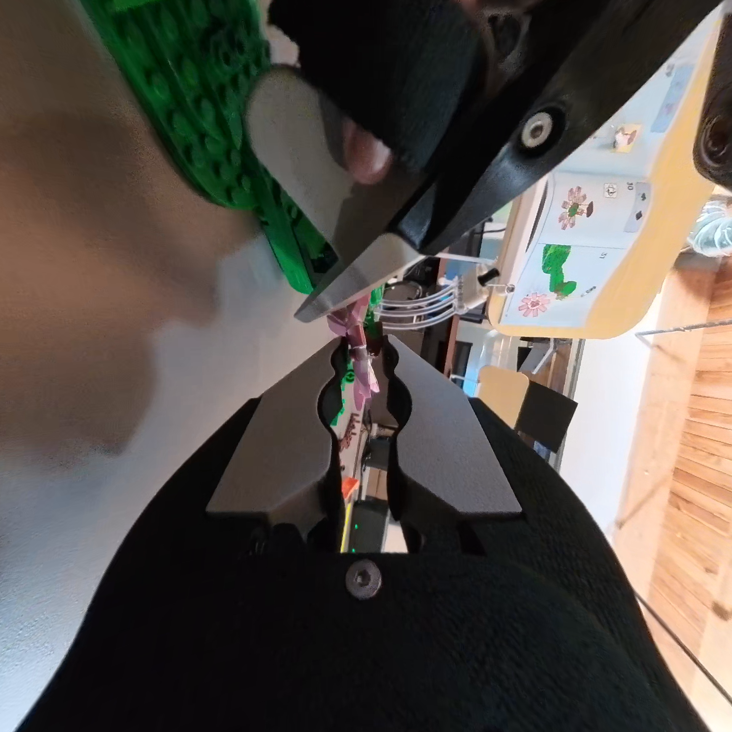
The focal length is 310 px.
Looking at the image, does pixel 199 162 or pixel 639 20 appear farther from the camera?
pixel 199 162

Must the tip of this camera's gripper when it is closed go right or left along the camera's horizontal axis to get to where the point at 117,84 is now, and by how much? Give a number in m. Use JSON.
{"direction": "left", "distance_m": 0.057}

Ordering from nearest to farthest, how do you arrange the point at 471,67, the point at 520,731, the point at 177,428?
the point at 520,731
the point at 471,67
the point at 177,428

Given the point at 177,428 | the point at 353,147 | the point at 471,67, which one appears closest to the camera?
the point at 471,67

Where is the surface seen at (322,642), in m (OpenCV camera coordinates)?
(-0.006, 0.039, 0.043)

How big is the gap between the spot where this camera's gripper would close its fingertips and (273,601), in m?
0.12

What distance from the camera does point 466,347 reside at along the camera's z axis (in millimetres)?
2541

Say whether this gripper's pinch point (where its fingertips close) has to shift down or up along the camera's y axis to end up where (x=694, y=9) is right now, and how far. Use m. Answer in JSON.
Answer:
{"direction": "up", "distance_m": 0.043}

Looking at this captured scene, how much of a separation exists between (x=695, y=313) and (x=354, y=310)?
458.8 centimetres

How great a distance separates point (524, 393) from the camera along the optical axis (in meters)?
1.50

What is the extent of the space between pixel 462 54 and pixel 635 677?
101mm

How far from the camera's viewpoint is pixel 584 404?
3490 mm

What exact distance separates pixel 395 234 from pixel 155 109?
6.8 centimetres

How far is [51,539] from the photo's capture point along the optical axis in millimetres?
74

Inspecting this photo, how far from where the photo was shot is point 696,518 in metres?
2.88

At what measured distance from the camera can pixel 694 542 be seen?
2866 millimetres

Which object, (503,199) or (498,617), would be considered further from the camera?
(503,199)

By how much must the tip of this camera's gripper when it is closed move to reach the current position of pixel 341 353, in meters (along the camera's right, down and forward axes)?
(-0.009, 0.009, -0.031)

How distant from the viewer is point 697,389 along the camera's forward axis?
3119 mm

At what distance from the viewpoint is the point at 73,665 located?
4.5cm

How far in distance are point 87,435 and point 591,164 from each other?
1.604ft

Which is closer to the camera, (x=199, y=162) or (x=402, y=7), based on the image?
(x=402, y=7)

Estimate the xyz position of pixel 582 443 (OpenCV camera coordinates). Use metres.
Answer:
(2.469, 0.879, 3.499)

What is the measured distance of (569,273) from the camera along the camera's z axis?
15.94 inches

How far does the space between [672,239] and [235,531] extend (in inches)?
22.68

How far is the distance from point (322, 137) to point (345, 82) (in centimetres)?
2.0

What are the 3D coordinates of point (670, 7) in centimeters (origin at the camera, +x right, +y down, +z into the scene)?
(4.8, -5.6, 4.8)
